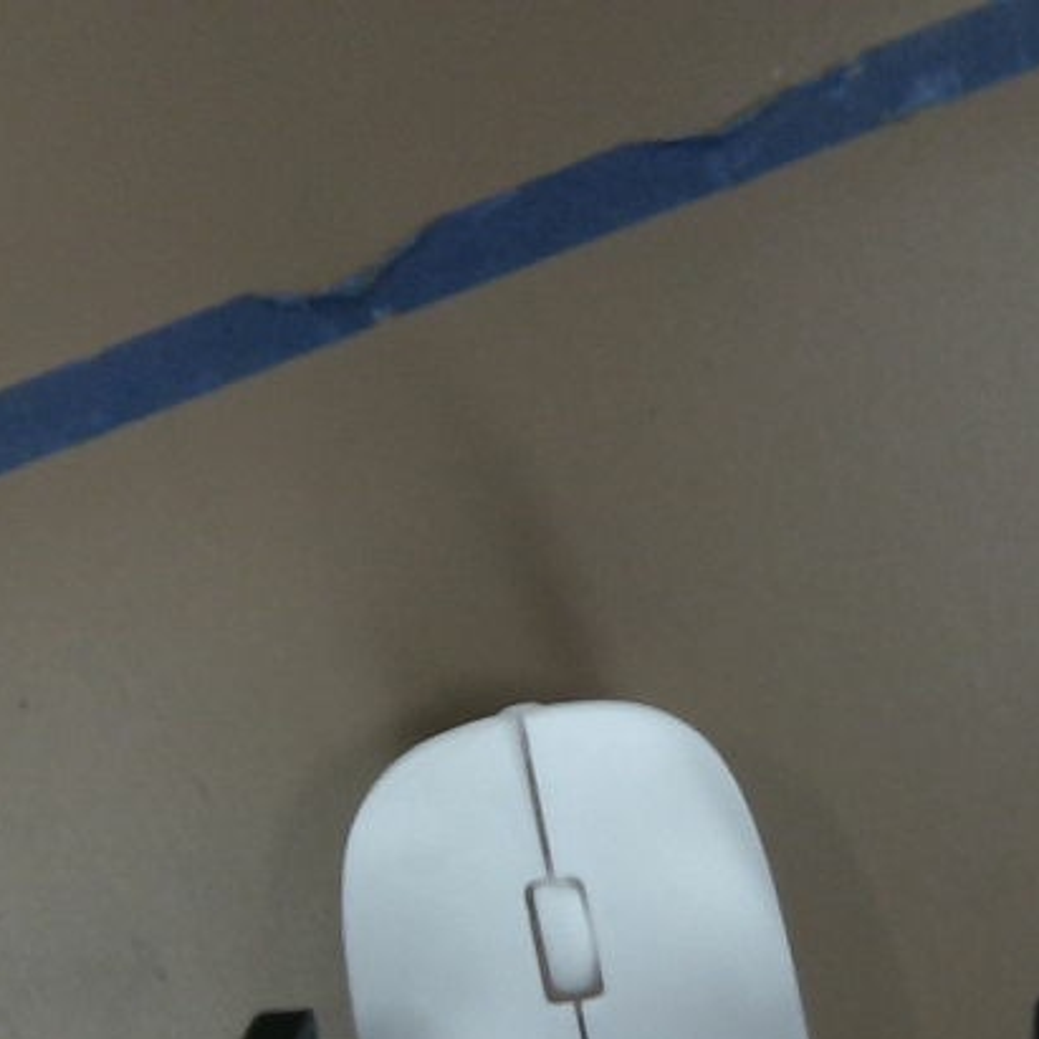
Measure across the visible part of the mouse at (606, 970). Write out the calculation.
True size: about 5.6 cm
Edge pixels: (355, 1012), (786, 940)
Size in pixels = sqrt((786 - 355)^2 + (1012 - 940)^2) = 437 px
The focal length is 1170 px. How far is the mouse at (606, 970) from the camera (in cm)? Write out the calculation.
Distance = focal length * true size / size in pixels = 1170 * 5.6 / 437 = 15.0 cm
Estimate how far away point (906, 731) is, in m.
0.17
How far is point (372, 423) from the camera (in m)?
0.16
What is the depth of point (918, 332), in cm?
16.3
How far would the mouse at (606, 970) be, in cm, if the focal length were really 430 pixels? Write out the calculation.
Distance = focal length * true size / size in pixels = 430 * 5.6 / 437 = 5.5 cm
